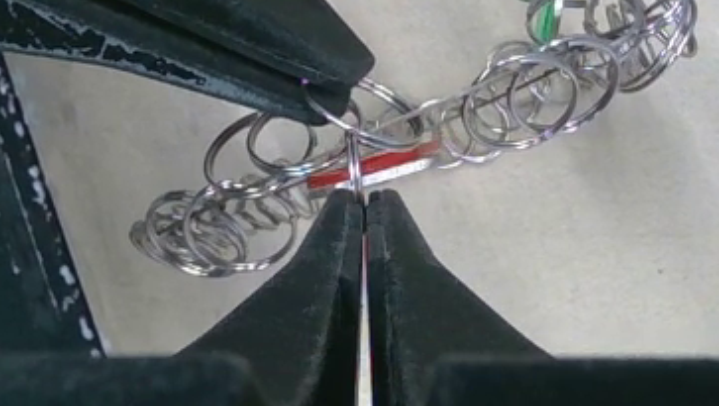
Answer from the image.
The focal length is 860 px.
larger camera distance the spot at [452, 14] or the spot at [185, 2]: spot at [452, 14]
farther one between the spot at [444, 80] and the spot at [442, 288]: spot at [444, 80]
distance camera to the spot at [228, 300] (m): 0.312
